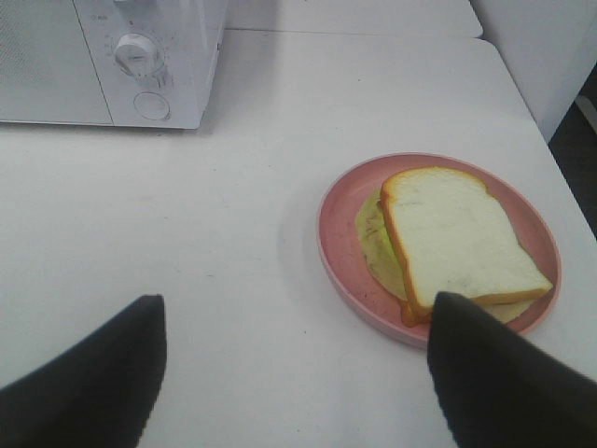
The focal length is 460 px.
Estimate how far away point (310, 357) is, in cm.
36.5
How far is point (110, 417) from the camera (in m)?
0.09
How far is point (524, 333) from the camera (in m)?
0.36
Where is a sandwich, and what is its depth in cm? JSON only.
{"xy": [457, 241], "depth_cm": 37.9}
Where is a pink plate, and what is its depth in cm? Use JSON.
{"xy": [338, 253], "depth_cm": 42.0}
